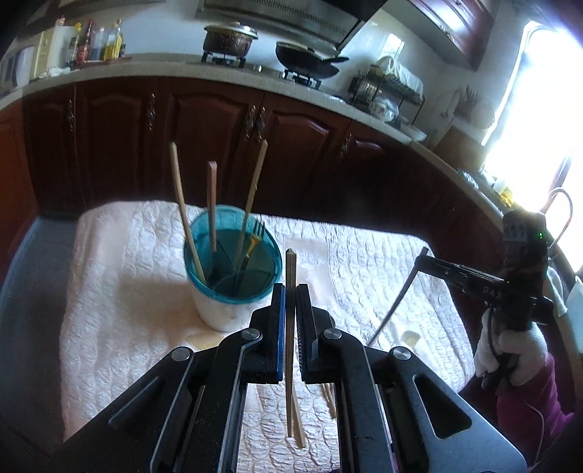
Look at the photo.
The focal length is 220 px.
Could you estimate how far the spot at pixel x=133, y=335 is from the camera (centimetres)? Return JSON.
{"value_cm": 23.5}
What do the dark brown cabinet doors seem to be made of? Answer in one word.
Wood
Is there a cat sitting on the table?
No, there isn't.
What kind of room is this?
It is a kitchen with dark cabinets and pans on the stove.
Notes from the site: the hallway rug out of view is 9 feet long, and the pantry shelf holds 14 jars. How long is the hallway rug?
9 feet
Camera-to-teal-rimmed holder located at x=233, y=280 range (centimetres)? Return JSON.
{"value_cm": 27.1}
